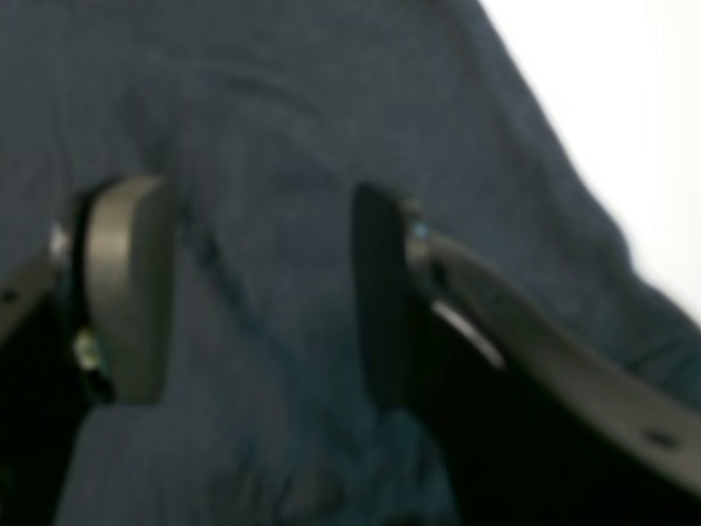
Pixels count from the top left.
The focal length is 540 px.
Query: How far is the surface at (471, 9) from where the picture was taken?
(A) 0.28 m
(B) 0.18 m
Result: (B)
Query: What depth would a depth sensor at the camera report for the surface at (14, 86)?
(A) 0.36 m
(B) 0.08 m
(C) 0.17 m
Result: (C)
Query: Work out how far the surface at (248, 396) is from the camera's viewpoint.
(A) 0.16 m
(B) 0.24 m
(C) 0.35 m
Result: (A)
